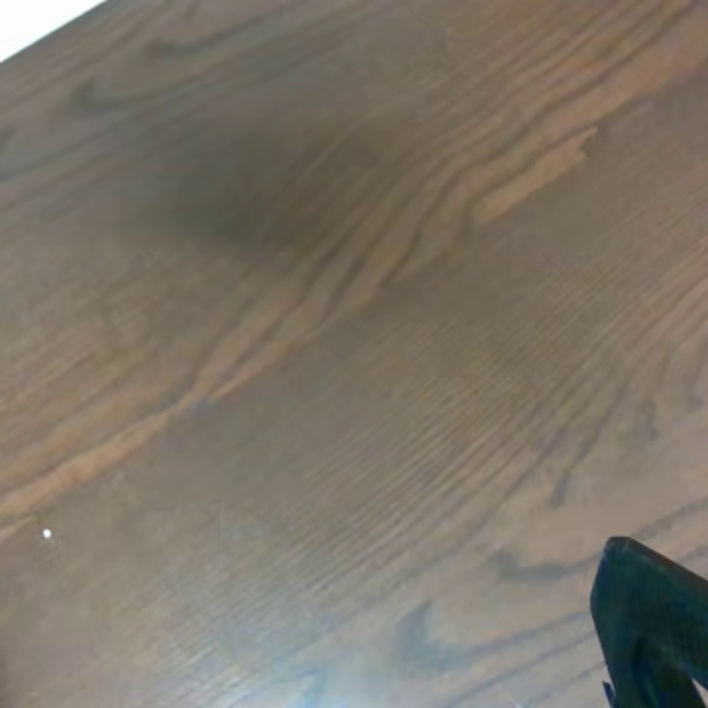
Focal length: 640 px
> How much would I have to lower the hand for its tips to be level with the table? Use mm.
324
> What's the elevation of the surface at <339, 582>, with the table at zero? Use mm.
0
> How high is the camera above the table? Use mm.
424
